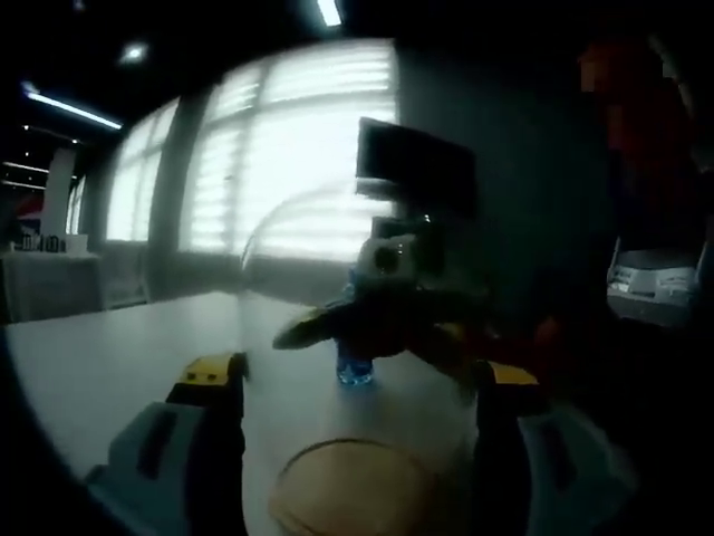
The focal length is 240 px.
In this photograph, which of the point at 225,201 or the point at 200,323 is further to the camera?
the point at 225,201

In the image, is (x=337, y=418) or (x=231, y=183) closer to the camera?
(x=337, y=418)

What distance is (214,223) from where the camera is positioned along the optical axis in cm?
151.0

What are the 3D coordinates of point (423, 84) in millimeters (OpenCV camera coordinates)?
(410, -1190, 1238)

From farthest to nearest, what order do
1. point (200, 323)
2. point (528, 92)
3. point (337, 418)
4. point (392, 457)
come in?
point (528, 92) → point (200, 323) → point (337, 418) → point (392, 457)

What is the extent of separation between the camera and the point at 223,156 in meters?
1.499

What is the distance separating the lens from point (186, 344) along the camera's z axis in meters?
0.426

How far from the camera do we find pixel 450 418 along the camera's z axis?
0.285 m

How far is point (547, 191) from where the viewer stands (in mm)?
1071

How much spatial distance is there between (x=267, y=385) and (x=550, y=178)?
168.3 centimetres

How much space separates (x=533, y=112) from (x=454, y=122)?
0.663m

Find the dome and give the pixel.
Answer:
[336, 278]

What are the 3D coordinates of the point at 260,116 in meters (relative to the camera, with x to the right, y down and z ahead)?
(-0.781, -1.094, 1.440)

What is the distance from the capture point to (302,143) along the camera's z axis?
137.8 cm

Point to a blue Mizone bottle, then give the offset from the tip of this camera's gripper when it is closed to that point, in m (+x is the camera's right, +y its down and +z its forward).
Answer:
(356, 373), offset (-0.009, 0.151, 0.263)

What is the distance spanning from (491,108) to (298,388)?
172.6cm

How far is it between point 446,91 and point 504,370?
169.4 centimetres

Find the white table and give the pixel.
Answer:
[100, 357]

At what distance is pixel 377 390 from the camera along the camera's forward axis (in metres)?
0.381

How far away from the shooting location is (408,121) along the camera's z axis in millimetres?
1256
